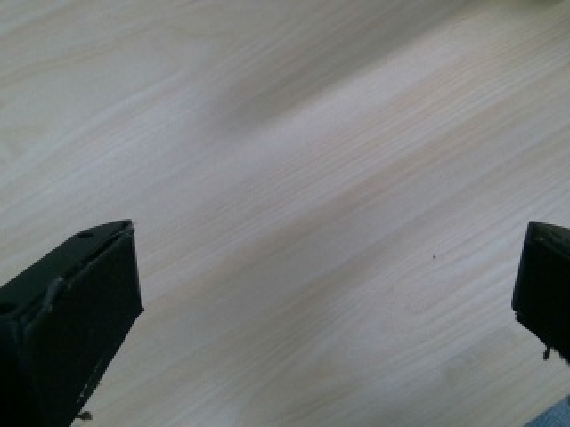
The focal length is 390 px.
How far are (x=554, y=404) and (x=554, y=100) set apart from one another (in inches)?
5.82

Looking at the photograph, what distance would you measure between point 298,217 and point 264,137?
43 mm

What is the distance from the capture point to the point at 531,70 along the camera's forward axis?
0.645 feet

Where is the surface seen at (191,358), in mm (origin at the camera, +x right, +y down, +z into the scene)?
(-42, 65, 172)

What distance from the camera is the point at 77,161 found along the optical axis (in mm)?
184

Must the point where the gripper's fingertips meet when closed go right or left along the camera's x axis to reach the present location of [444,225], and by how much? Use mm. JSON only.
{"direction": "right", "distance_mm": 65}

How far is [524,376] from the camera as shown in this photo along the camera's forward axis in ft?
0.574

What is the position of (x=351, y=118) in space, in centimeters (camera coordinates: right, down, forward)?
(3.3, -4.7, 19.1)

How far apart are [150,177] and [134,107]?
0.036 meters

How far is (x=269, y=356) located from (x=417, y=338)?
0.068m

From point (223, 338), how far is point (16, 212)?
11.3cm

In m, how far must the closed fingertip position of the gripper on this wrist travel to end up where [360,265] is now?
0.074

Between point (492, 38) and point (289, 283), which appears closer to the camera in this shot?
point (289, 283)

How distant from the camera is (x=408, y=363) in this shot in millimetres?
174

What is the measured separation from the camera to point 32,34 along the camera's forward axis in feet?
0.633

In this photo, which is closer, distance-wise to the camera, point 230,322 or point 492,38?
point 230,322

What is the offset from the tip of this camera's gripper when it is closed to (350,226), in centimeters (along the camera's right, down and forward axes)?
(1.9, 0.0, 7.0)

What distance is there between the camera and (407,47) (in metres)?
0.197

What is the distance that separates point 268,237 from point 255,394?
2.75 inches

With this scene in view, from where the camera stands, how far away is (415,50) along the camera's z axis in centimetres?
19.7

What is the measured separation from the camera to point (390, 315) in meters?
0.177

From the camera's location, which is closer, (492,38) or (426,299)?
(426,299)

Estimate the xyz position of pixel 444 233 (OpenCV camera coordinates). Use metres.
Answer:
(0.076, 0.010, 0.184)

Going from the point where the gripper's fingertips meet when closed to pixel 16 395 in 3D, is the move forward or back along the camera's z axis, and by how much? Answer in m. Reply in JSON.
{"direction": "back", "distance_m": 0.054}

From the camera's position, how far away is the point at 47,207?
7.10 inches
